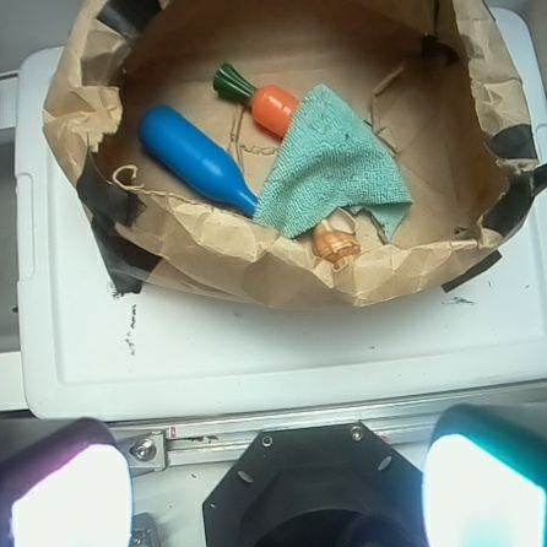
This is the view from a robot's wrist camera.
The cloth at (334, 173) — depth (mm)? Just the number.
277
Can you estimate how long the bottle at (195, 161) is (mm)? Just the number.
104
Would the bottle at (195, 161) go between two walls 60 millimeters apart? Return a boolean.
True
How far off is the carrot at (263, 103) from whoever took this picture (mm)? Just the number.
295
